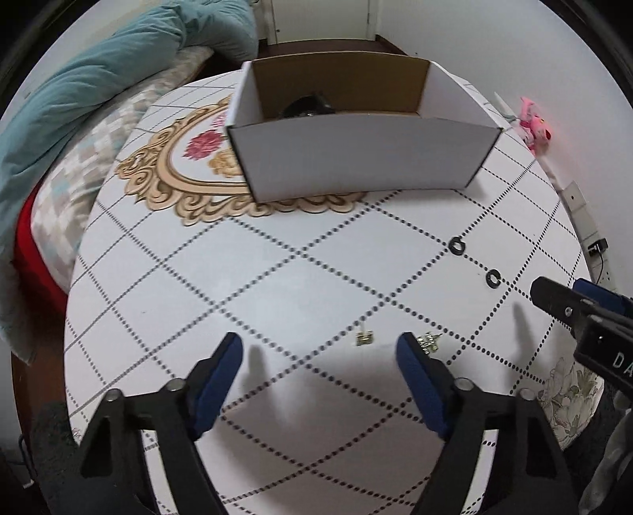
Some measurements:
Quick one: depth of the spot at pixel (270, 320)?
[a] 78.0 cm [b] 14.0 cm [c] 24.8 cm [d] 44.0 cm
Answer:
[b] 14.0 cm
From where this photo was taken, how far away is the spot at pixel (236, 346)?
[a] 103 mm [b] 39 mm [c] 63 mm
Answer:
[a] 103 mm
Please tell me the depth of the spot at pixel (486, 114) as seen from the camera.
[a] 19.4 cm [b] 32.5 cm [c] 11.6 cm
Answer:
[c] 11.6 cm
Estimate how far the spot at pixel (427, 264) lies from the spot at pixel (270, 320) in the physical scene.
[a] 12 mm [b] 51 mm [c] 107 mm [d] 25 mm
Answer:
[c] 107 mm
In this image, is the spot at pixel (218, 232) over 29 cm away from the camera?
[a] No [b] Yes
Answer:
[a] No
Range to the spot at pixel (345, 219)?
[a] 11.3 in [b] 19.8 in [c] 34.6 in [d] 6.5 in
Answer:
[d] 6.5 in
